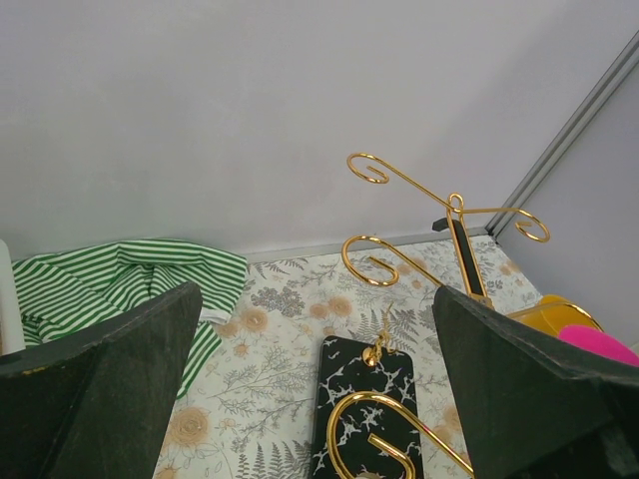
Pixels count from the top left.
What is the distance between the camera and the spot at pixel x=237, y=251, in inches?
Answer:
26.1 inches
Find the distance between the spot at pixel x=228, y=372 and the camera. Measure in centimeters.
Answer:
50.9 centimeters
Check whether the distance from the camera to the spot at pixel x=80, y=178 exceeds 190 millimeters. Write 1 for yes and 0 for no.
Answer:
1
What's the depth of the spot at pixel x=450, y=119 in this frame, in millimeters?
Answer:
637 millimeters
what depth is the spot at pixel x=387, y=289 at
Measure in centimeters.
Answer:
70.0 centimeters
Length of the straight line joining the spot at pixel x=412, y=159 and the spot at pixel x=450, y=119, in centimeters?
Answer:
8.8 centimeters
